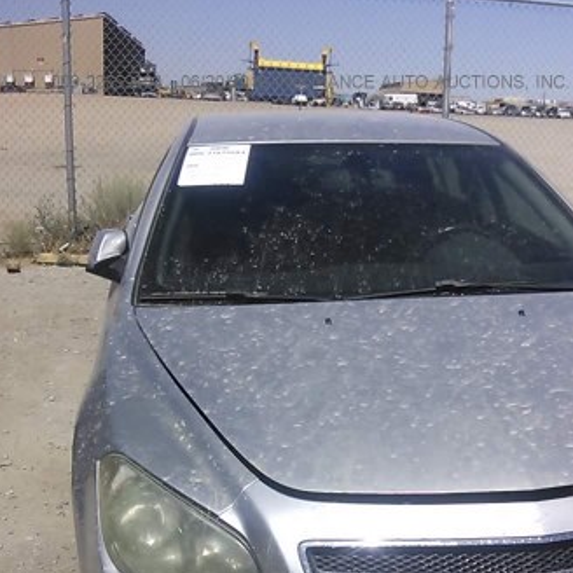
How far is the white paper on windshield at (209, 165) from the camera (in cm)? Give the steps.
Opposite edges: (181, 165), (248, 164)
Real span: about 25.4 cm
Span in the image = sqrt((248 - 181)^2 + (165 - 164)^2) = 67 px
Focal length: about 900 px
Distance from the camera = focal length * real span / span in the image = 900 * 25.4 / 67 = 341.2 cm
